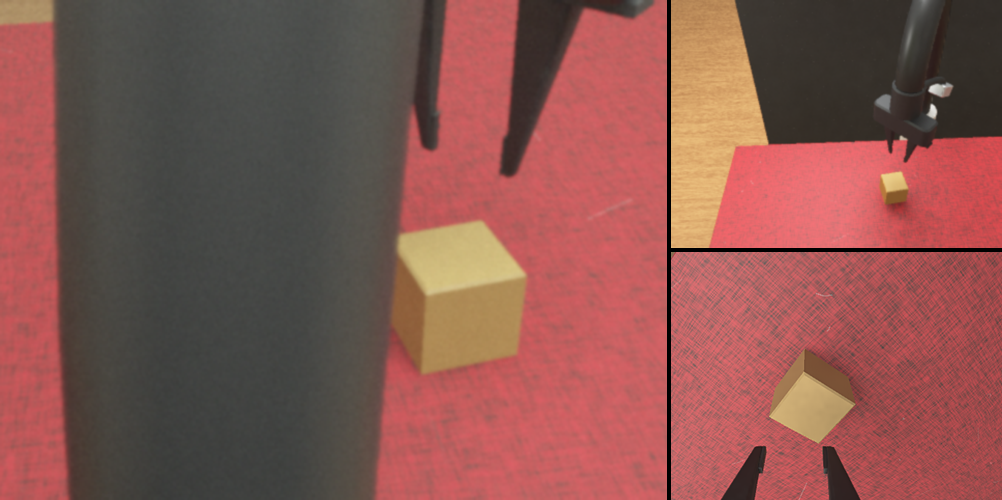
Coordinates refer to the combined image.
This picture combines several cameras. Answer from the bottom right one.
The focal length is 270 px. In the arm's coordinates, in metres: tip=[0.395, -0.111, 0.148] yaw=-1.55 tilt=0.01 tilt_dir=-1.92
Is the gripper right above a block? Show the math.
Block: pixel (812, 397)
Going straight down, the gripper lands at: (797, 395)
Gap right in the image ≈ 0.011 m
Gap up in the image ≈ -0.002 m
Image right, in the arm's axes = (cos(yaw), sin(yaw)) = (cos(-1.55), sin(-1.55)) = (0.021, -1.000)
Image up, in the arm's axes = (-sin(yaw), cos(yaw)) = (1.000, 0.021)
Move = gap right * image right + gap up * image up = 0.011 * (0.021, -1.000) + (-0.002) * (1.000, 0.021) = (-0.002, -0.011) m
Goal = tip + move = (0.395, -0.111) + (-0.002, -0.011) = (0.393, -0.122) m
Distance to move = sqrt((-0.002)^2 + (-0.011)^2) = 0.011 m
Lined up (within 0.02 m)? 0.011 < 0.02, so yes
